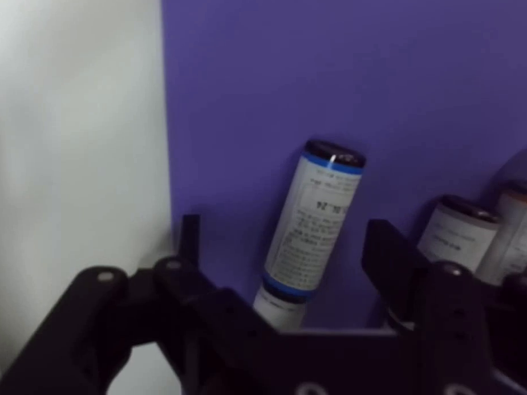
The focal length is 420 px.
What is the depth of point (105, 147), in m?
0.17
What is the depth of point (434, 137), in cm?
17.6
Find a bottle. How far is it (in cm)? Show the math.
Pixel: (312, 224)
Edges: (275, 226), (334, 246)
Size in pixels = √((334 - 275)² + (246 - 226)²) = 62 px
True size ≈ 2.4 cm
Distance from the camera = focal length × true size / size in pixels = 420 × 2.4 / 62 = 16.3 cm
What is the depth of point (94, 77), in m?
0.16
